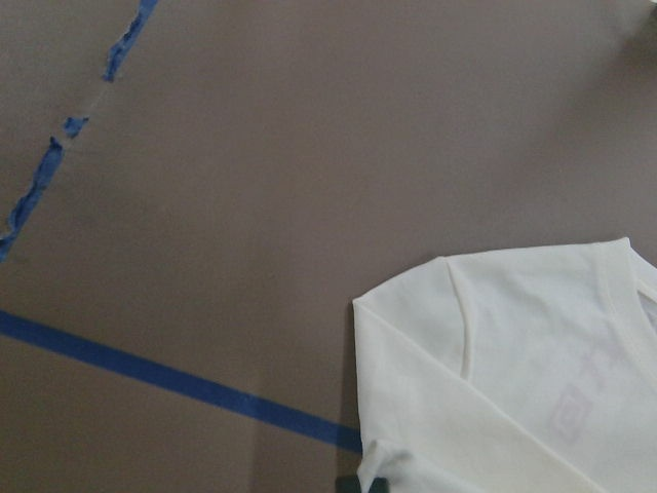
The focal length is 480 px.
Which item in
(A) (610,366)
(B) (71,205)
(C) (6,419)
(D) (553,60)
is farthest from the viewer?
(D) (553,60)

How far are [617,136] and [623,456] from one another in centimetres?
21.9

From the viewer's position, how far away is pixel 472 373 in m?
0.264

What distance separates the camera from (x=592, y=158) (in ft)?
1.101

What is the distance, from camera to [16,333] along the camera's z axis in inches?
8.97

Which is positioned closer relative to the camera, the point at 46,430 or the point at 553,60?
the point at 46,430

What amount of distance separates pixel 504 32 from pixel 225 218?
0.843 ft

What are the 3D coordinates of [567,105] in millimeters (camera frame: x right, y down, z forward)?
(173, -105, 347)

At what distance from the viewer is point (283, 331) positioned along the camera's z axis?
0.830 feet

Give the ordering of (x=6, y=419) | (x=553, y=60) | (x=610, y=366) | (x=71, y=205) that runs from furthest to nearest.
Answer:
(x=553, y=60)
(x=610, y=366)
(x=71, y=205)
(x=6, y=419)

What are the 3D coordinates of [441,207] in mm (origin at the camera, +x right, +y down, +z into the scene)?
(70, -26, 298)

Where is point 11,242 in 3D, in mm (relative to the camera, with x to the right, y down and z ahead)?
(-161, -3, 241)

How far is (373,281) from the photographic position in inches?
10.73

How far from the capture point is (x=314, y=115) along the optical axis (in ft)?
0.990

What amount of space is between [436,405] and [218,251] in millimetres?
143

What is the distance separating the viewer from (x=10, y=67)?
273 mm

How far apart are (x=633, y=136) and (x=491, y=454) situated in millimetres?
257

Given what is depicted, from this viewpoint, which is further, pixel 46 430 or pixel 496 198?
pixel 496 198

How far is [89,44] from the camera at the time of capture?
0.945ft

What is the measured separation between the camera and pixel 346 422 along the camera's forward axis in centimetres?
24.3

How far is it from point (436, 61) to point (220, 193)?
0.183 metres

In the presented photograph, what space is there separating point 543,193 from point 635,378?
12.6cm

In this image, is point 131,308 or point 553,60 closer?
point 131,308
